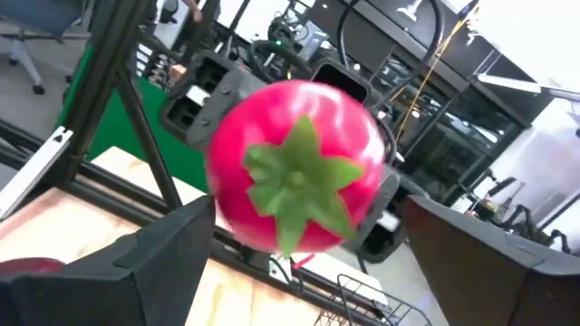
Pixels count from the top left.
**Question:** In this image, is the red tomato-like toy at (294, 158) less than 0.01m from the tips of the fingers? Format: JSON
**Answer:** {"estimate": false}

